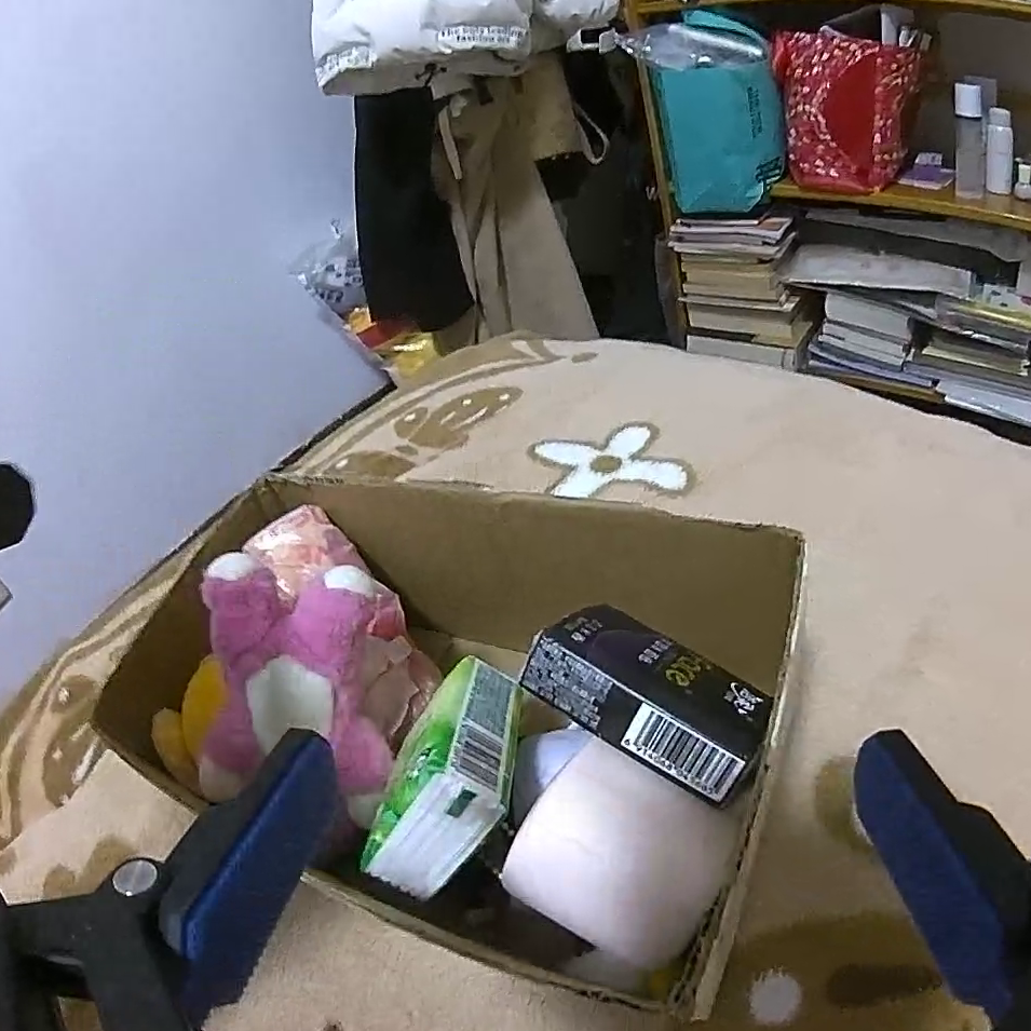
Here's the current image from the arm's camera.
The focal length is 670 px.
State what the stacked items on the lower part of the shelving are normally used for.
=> reading
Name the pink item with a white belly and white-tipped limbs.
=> a plush toy
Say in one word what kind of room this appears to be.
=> bedroom
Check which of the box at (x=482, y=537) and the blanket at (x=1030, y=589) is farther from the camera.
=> blanket
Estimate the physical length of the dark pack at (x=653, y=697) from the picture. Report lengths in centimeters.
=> 6.6
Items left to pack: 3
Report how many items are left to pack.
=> 3 items
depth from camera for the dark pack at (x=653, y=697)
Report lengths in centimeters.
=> 16.7
